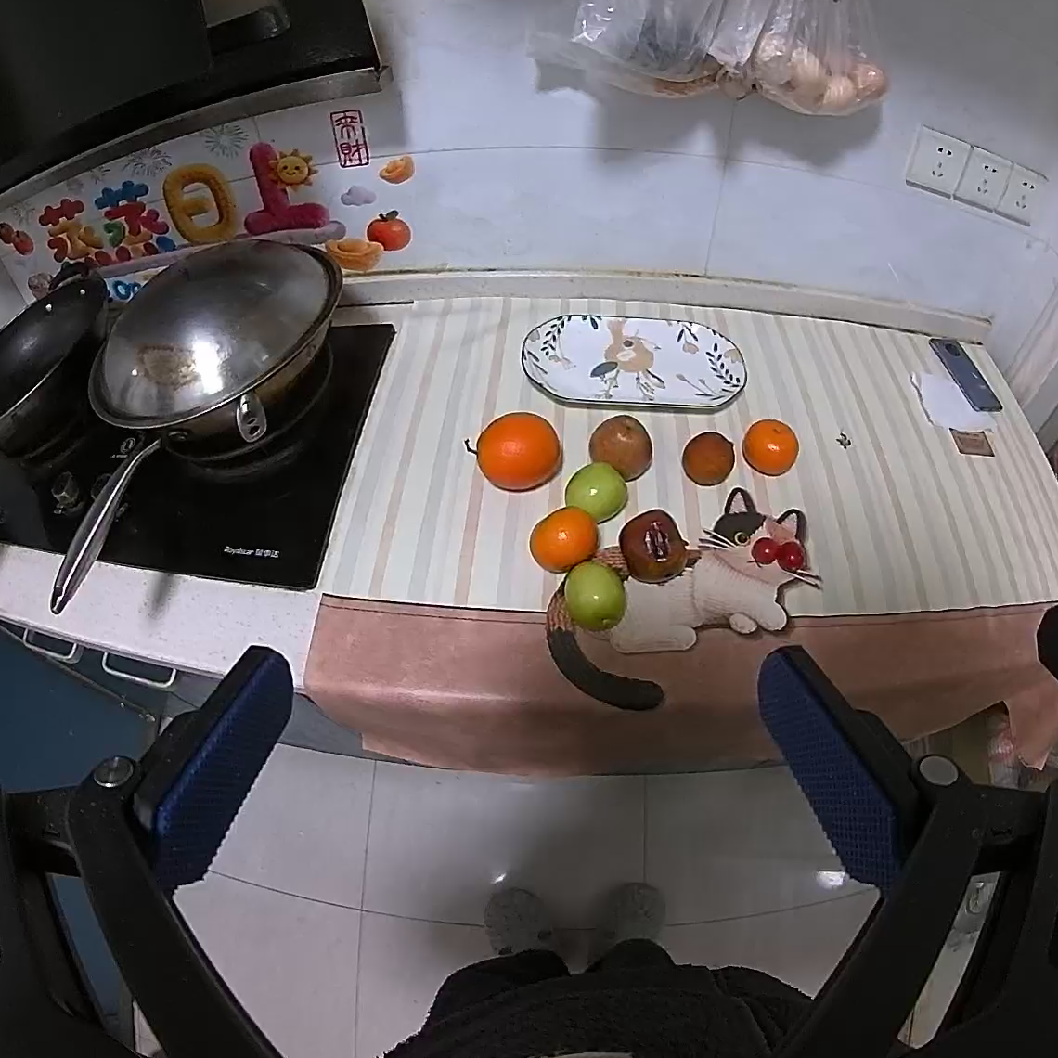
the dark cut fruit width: 5.6 centimeters.
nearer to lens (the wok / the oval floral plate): The wok.
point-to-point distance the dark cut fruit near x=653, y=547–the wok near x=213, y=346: 47.0 centimeters.
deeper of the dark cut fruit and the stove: The stove.
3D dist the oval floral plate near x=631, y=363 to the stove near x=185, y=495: 59.1 centimeters.
